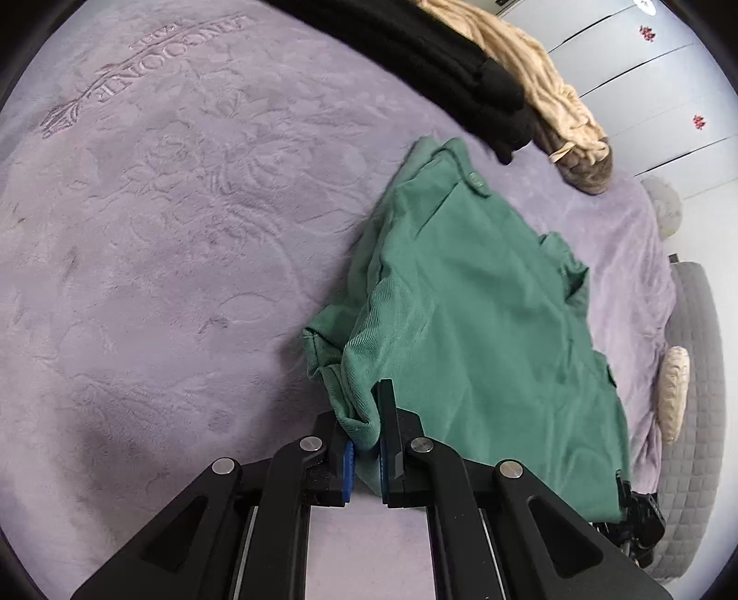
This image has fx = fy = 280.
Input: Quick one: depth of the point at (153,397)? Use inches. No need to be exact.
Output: 4 inches.
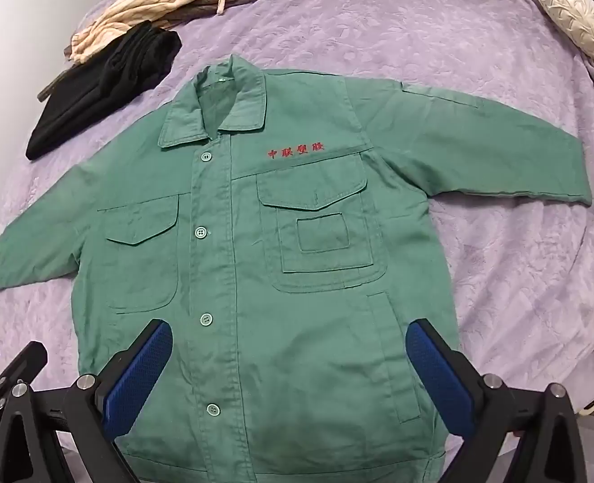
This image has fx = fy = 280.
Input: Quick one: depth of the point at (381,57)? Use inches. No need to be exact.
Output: 15 inches.
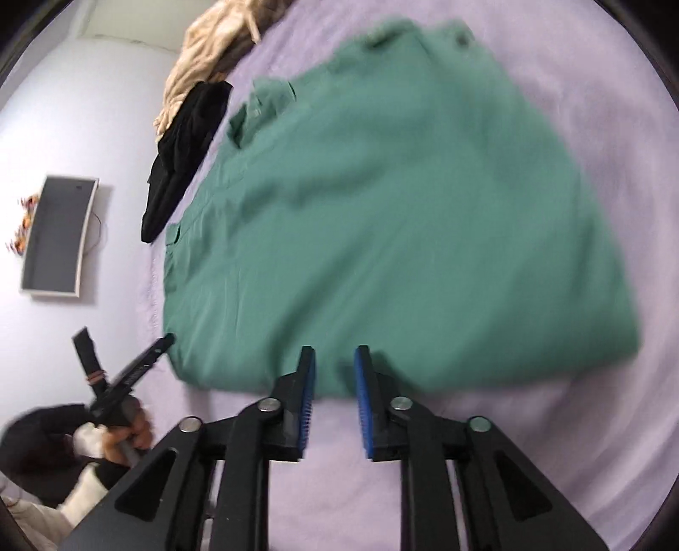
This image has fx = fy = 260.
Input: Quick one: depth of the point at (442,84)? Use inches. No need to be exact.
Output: 4 inches.
